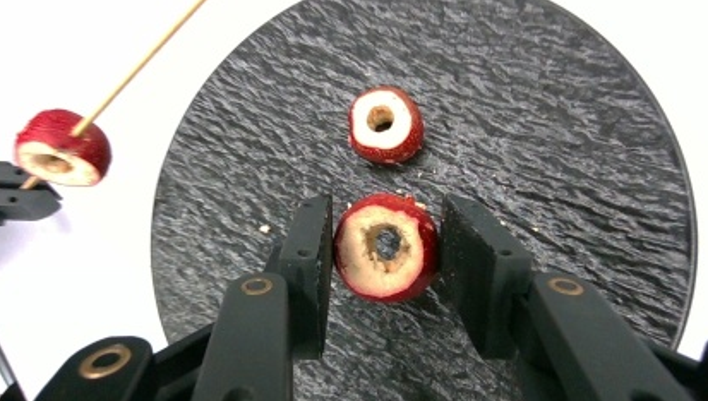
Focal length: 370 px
> How far is it from the spot at pixel (367, 304) over to the spot at pixel (619, 175)? (in cm)
10.2 cm.
> How far is the spot at pixel (408, 19) from me, looking through this camera? (in cm)
15.9 cm.
> Need the closer of the spot at pixel (21, 331) and the spot at pixel (367, 304) to the camera.
The spot at pixel (367, 304).
